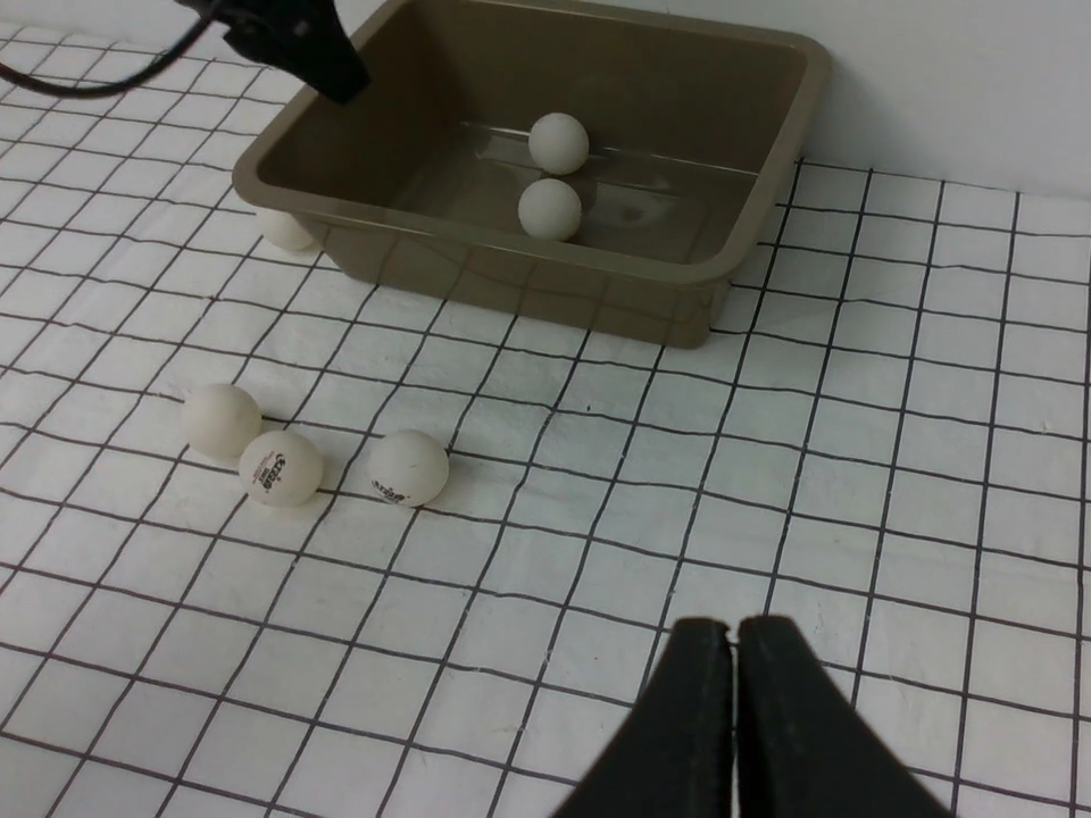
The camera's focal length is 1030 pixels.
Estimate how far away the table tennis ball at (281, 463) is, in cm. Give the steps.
Real span ~ 4.0 cm
Edge pixels: (281, 431), (281, 507)
Span in pixels = 507 - 431 = 76 px
Distance from the camera = focal length * real span / span in pixels = 1030 * 4.0 / 76 = 54.2 cm
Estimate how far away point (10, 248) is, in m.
0.692
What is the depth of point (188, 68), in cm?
81.8
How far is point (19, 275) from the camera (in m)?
0.674
